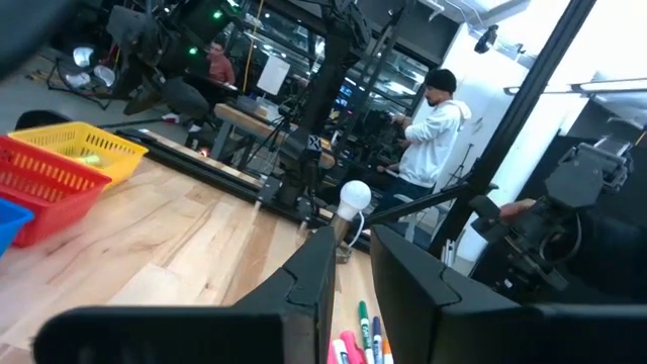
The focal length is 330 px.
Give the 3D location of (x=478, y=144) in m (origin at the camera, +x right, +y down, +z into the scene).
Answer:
(1.879, -0.503, 4.004)

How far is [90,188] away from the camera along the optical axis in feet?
1.189

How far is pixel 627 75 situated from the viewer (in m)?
2.715

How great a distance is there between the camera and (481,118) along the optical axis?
13.028 ft

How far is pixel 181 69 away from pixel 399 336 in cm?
47.3

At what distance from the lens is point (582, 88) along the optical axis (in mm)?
3032

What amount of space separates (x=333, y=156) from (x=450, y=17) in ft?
10.581

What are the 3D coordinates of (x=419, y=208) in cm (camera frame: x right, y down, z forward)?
(20.5, 5.2, 71.9)

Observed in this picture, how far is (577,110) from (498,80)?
91.8 centimetres

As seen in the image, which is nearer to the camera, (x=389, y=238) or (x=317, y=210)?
(x=389, y=238)

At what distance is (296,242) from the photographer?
24.56 inches

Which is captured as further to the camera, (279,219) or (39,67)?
(39,67)

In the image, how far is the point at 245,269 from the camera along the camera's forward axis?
1.509ft

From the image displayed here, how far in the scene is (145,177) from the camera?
1.914 feet

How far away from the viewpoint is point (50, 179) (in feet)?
1.282

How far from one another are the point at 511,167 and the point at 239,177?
10.544 ft

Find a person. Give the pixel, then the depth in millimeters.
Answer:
(430,132), 2116 millimeters
